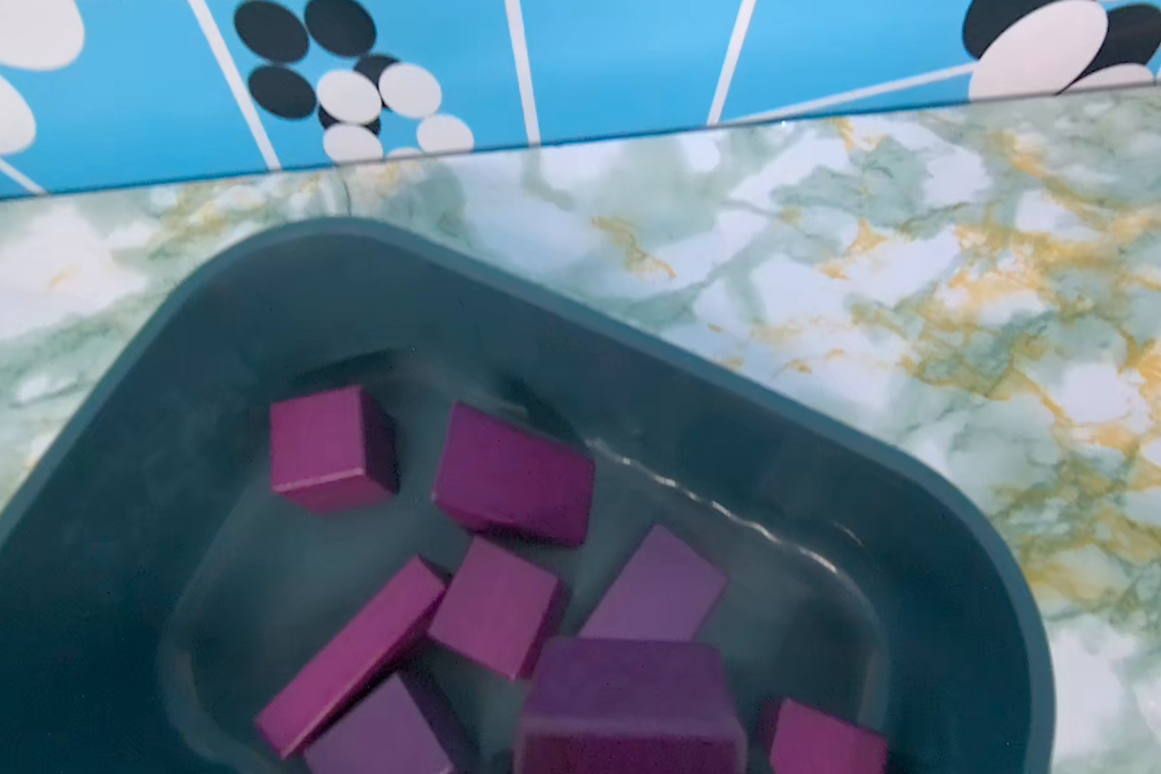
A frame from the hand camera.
<question>Whats the length of the small purple brick near (515, 481)
[1] 88 mm [2] 52 mm</question>
<answer>2</answer>
